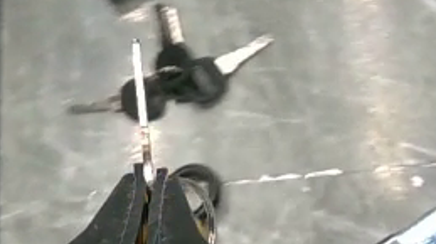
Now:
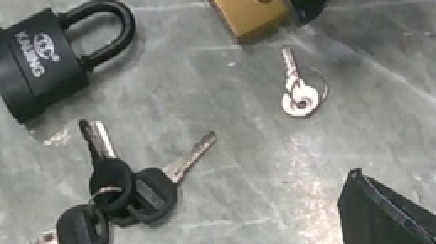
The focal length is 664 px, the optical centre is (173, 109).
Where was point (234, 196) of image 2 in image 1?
[277, 95]
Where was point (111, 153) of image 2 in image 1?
[180, 38]
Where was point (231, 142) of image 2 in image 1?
[285, 47]
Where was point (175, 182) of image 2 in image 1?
[227, 73]
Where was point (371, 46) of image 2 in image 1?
out of view
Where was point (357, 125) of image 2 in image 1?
[400, 54]
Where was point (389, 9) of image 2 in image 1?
out of view
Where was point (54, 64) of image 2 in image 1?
out of view
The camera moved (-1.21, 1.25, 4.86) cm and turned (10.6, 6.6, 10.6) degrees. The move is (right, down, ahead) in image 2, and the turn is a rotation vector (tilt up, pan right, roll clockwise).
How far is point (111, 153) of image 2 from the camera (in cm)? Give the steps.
Match in image 1: (180, 38)
Lens distortion: small
Without the rotation = (180, 38) rotated by (-10.6, -6.6, -10.6) degrees = (102, 168)
Parallax in y = 168 - 153 = 15 px
Pixels from centre = 168 - 109 = 59 px
Depth = (focal length · move down - pixels from centre · move ahead) / parallax = (664 · 1.25 - 59 · 4.86) / 15 = (830 - 286.74) / 15 = 543.26 / 15 = 36.2 cm
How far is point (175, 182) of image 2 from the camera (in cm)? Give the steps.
Match in image 1: (227, 73)
Lens distortion: small
Without the rotation = (227, 73) rotated by (-10.6, -6.6, -10.6) degrees = (155, 193)
Parallax in x = 155 - 175 = -20 px
Pixels from centre = 155 - 173 = -18 px
Depth = (focal length · move right - pixels from centre · move ahead) / parallax = (664 · (-1.21) - (-18) · 4.86) / (-20) = (-803.44 - (-87.48)) / (-20) = -715.96 / (-20) = 35.8 cm
